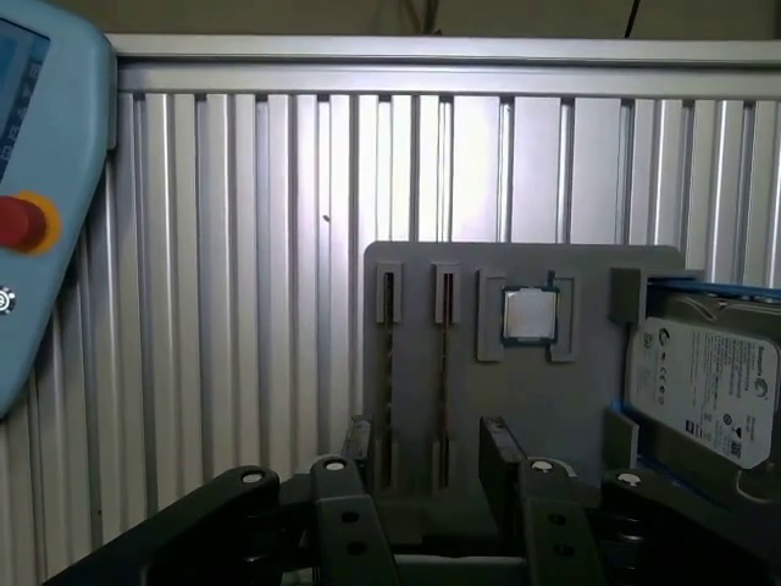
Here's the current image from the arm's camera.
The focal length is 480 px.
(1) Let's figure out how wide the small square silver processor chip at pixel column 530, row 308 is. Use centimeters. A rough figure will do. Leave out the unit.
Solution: 3
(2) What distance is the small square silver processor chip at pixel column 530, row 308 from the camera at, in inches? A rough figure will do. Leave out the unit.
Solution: 12
